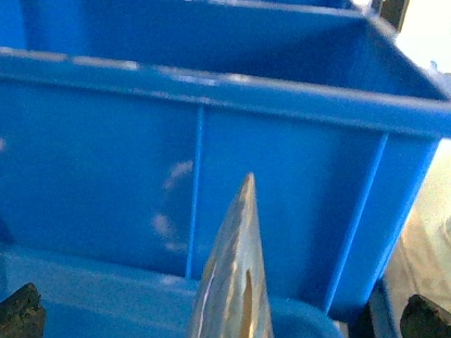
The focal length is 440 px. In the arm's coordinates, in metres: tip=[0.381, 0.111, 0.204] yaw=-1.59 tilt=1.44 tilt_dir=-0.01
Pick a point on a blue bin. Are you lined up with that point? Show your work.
Blue bin: pixel (141, 99)
Where the gripper would land if it went straight down: (224, 329)
Error right in the image ~ -0.038 m
Error up in the image ~ 0.160 m
Image right, in the arm's axes = (cos(yaw), sin(yaw)) = (cos(-1.59), sin(-1.59)) = (-0.019, -1.000)
Image up, in the arm's axes = (-sin(yaw), cos(yaw)) = (1.000, -0.019)
Move = error right * image right + error up * image up = -0.038 * (-0.019, -1.000) + 0.160 * (1.000, -0.019) = (0.161, 0.035) m
New position = tip + move = (0.381, 0.111) + (0.161, 0.035) = (0.542, 0.146) m
Length of the move = sqrt(0.161**2 + 0.035**2) = 0.165 m
Lined up (within 0.02 m)? 0.165 >= 0.02, so no
